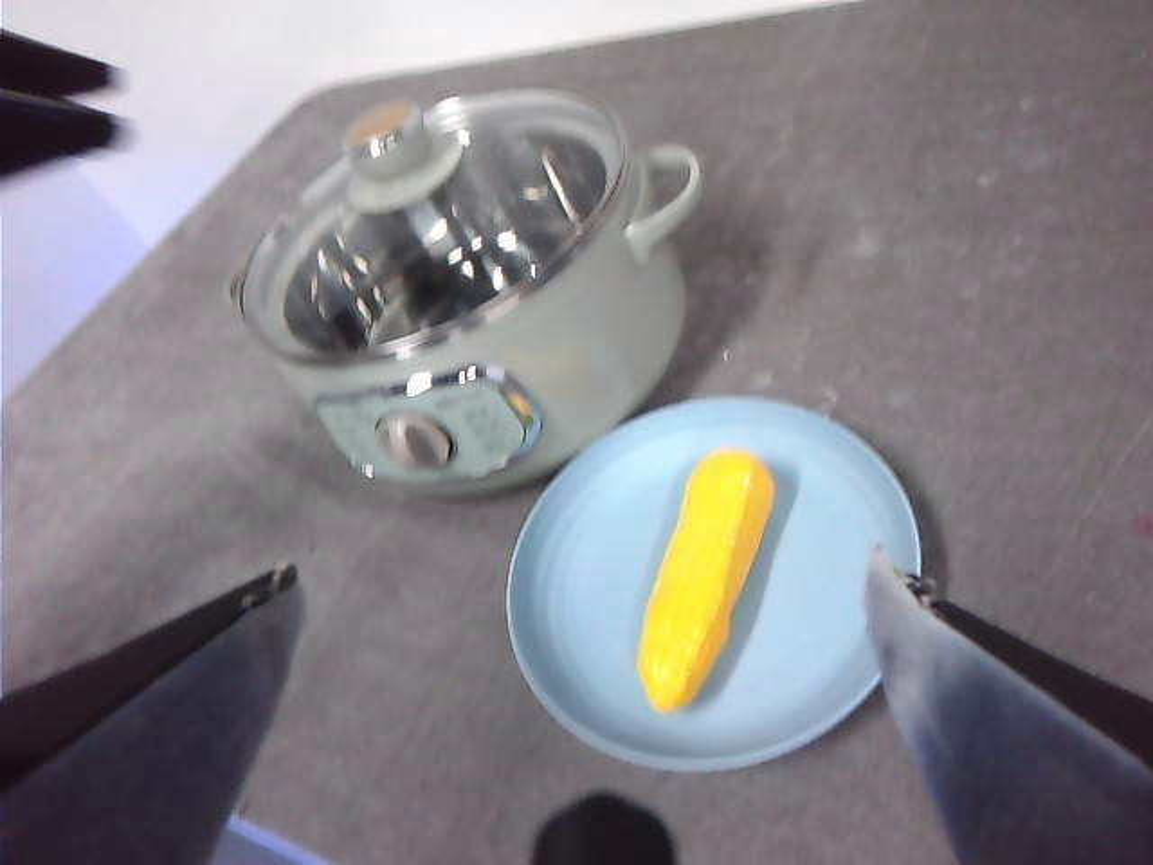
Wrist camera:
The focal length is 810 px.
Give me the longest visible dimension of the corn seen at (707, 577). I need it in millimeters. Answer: 131 millimeters
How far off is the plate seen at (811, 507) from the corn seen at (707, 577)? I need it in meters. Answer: 0.079 meters
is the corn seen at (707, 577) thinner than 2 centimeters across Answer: no
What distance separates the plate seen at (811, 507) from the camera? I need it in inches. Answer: 16.3 inches
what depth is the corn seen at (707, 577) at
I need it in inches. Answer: 14.5 inches
